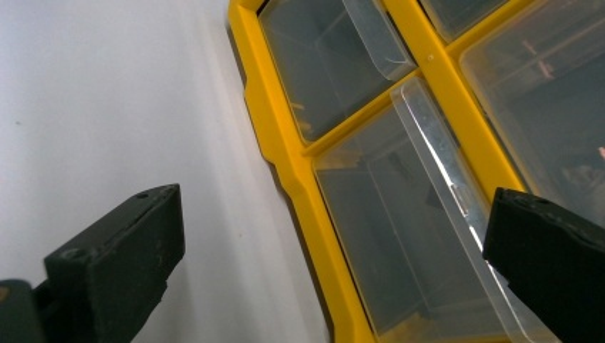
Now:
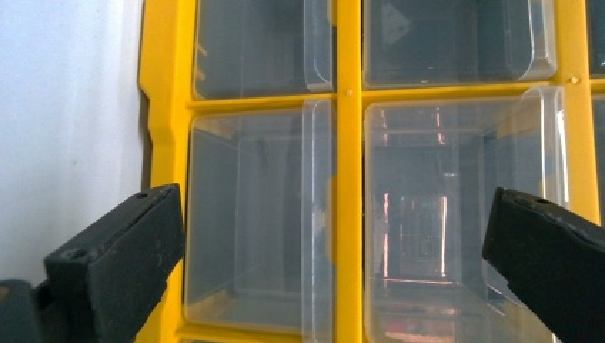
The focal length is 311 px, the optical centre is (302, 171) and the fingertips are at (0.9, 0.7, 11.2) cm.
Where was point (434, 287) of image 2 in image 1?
out of view
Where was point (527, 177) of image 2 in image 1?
out of view
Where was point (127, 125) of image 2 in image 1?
[268, 192]
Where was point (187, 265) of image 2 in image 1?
[362, 297]
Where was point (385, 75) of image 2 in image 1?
[461, 15]
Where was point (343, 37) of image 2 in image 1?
[398, 13]
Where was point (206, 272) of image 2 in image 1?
[386, 299]
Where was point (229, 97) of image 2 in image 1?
[331, 129]
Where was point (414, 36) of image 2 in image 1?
out of view
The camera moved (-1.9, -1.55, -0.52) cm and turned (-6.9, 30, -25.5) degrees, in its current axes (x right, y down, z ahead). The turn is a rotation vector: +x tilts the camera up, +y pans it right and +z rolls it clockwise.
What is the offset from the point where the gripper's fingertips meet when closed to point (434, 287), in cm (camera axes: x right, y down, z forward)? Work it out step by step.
Match in image 1: out of view, so can't triangulate
Depth ≈ 14.8 cm
Right of the camera = (x - centre x) × depth / focal length = (434 - 302) × 14.8 / 311 = 6.3 cm
Down from the camera = (y - centre y) × depth / focal length = (287 - 171) × 14.8 / 311 = 5.5 cm
Offset = (right, down, depth) - fingertips = (6.3, 5.5, 14.8) - (0.9, 0.7, 11.2) = (5.4, 4.8, 3.6) cm
If I closed now, would that point be between the fingertips? no
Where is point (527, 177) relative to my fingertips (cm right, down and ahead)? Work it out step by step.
Match in image 1: out of view, so can't triangulate
Depth ≈ 13.9 cm
Right of the camera = (x - centre x) × depth / focal length = (527 - 302) × 13.9 / 311 = 10.1 cm
Down from the camera = (y - centre y) × depth / focal length = (177 - 171) × 13.9 / 311 = 0.3 cm
Offset = (right, down, depth) - fingertips = (10.1, 0.3, 13.9) - (0.9, 0.7, 11.2) = (9.2, -0.4, 2.7) cm
If I closed now, would that point be between the fingertips? no
